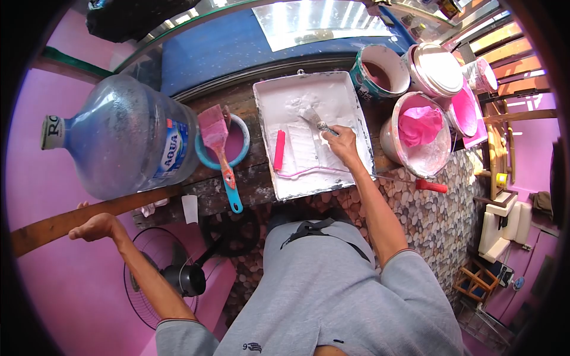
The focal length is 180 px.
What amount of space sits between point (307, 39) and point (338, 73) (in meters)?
0.458

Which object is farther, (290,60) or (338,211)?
(338,211)

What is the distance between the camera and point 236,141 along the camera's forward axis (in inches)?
18.97

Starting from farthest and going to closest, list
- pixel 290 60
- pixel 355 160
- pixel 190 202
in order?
pixel 190 202 → pixel 290 60 → pixel 355 160

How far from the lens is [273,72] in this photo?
1.654 feet

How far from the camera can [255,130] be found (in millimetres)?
545

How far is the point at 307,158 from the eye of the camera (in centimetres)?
49.6

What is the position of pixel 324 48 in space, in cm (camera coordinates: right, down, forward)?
(12.0, -42.5, 45.5)

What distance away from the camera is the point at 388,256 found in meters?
0.313

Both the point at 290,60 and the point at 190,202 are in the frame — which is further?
the point at 190,202

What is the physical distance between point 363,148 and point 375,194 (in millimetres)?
189

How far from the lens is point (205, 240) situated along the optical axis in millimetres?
1314

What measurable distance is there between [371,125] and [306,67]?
283 mm

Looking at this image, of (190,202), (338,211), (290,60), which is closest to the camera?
(290,60)

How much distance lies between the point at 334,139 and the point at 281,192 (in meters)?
0.196

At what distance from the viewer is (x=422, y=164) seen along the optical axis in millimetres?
464

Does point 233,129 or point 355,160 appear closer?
point 355,160

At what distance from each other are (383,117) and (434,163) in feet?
0.759

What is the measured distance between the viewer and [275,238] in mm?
517

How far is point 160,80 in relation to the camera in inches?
18.28

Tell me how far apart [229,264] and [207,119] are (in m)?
1.267

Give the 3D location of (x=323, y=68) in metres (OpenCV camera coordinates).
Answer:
(0.122, -0.376, 0.512)

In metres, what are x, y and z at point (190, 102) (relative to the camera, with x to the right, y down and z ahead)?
(-0.324, -0.269, 0.516)
